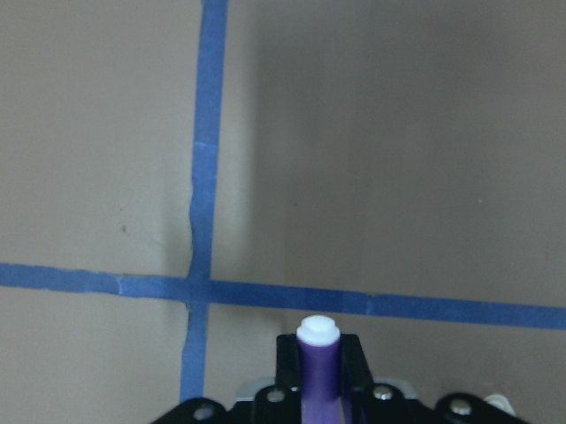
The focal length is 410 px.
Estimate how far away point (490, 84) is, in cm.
15.8
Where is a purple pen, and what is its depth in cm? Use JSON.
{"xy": [317, 333], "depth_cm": 13.9}
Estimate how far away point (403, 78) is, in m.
0.16
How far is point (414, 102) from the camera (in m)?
0.16
